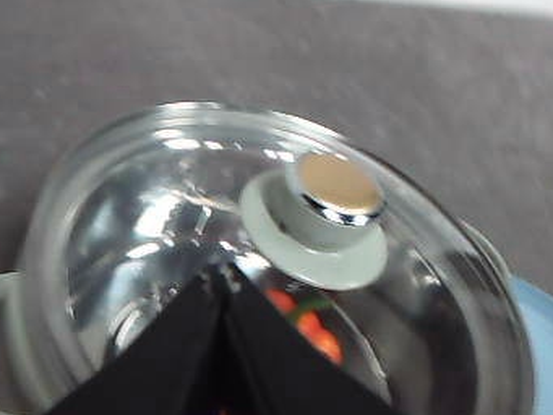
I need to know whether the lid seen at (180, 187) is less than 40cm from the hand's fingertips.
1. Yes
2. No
1
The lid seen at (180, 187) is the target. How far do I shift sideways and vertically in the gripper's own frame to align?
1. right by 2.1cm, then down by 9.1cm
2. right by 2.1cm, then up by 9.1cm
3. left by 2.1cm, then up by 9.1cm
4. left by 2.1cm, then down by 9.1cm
4
